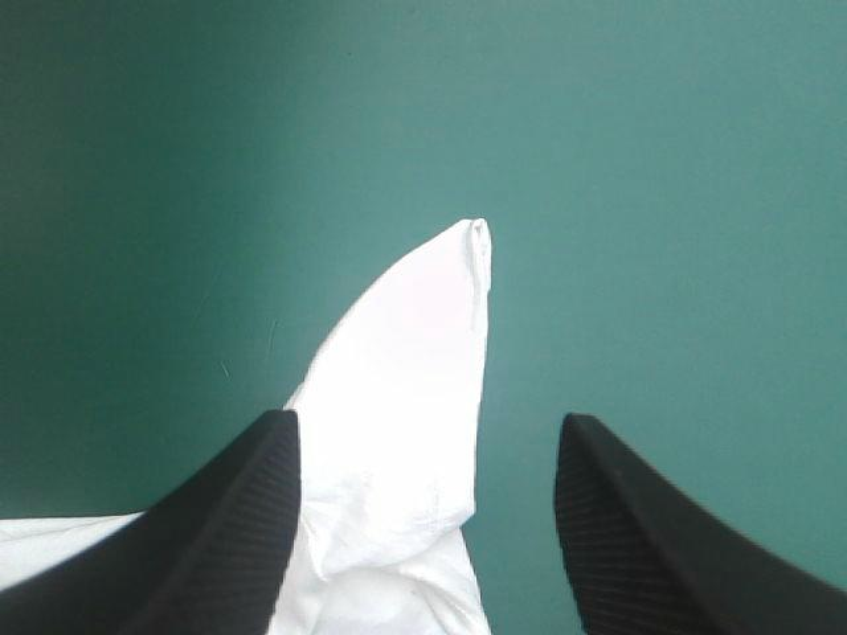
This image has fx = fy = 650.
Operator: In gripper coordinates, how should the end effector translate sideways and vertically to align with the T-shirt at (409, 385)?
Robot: left 0.009 m and down 0.101 m
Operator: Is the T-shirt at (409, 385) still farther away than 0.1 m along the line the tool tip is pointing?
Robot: yes
